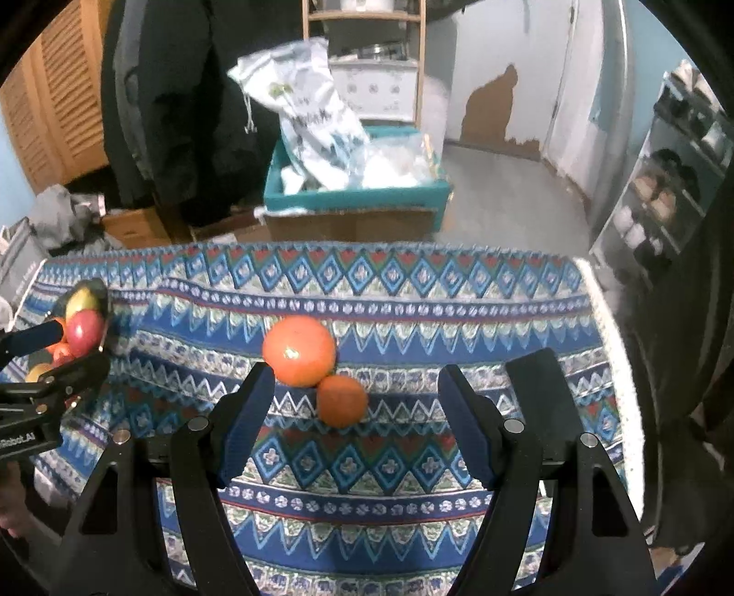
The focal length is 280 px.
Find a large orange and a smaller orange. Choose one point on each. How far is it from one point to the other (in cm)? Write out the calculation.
Large orange: at (299, 348), depth ≈ 22.9 cm
Smaller orange: at (342, 400), depth ≈ 21.8 cm
Gap in the image plane ≈ 5.4 cm
Depth gap = 22.9 - 21.8 = 1.1 cm
Total distance = sqrt(gap in the image plane^2 + depth gap^2) = sqrt(5.4^2 + 1.1^2) = 5.5 cm
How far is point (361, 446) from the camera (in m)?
0.228
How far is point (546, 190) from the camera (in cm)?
114.9
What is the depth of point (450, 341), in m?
0.286
